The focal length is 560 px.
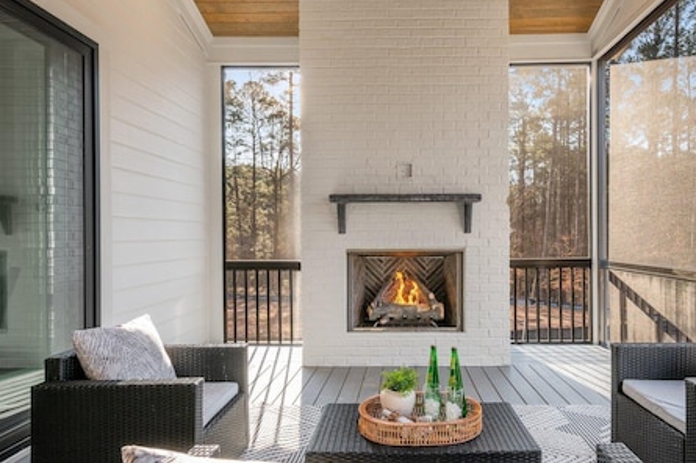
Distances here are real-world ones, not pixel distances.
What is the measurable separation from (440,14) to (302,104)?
4.54ft

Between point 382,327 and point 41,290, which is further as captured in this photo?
point 382,327

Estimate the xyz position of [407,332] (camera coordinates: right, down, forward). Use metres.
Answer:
(0.52, 0.87, 4.74)

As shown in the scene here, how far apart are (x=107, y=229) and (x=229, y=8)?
2.44m

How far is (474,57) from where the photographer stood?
4.66 meters

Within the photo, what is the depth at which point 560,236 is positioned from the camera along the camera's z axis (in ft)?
17.6

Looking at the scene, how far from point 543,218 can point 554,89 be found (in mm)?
1271

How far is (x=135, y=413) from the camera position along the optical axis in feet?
7.38

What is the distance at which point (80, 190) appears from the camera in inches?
144

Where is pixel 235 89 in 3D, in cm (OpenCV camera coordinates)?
(-111, -142, 576)

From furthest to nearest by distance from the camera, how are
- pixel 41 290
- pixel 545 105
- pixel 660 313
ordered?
pixel 545 105
pixel 660 313
pixel 41 290

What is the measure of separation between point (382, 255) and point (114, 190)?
7.03 ft

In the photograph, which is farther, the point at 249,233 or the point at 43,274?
the point at 249,233

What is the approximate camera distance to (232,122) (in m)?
5.76

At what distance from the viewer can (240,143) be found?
575 centimetres

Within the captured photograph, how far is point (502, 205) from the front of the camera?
464 cm

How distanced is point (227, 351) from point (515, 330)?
3.42 m

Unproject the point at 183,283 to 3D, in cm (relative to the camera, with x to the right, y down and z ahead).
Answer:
(-144, 47, 509)

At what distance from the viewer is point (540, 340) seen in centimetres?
538

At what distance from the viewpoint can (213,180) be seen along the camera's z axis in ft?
18.8

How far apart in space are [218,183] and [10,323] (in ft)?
9.34

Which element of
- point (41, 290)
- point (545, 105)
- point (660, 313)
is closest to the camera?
point (41, 290)

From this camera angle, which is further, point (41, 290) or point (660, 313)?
point (660, 313)
